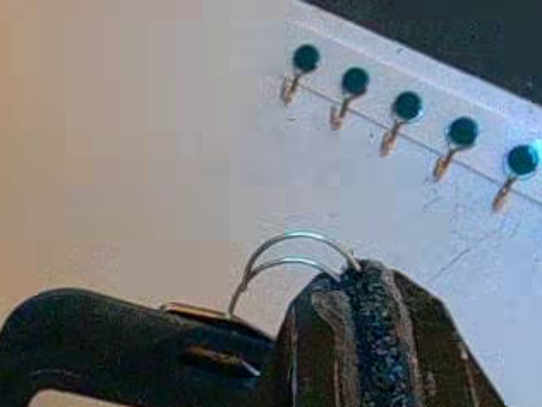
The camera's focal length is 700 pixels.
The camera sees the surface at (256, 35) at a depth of 533 mm.
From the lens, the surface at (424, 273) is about 451 mm away.
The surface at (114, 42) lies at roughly 595 mm from the camera.
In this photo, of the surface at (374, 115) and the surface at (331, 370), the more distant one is the surface at (374, 115).
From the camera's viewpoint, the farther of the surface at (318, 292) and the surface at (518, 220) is the surface at (518, 220).
